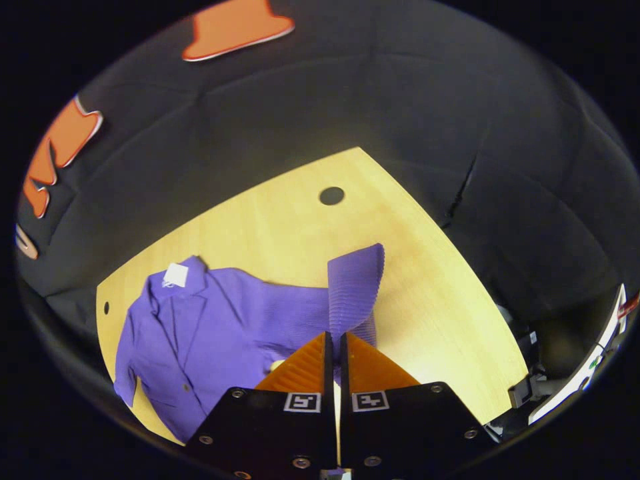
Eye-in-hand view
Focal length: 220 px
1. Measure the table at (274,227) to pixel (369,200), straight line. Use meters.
0.198 meters.
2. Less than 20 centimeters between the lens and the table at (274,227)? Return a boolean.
False
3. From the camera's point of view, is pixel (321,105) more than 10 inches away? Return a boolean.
True
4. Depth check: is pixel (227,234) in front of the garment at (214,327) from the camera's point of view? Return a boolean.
False
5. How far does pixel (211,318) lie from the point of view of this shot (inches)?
12.7 inches.
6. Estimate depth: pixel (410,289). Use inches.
11.3 inches.
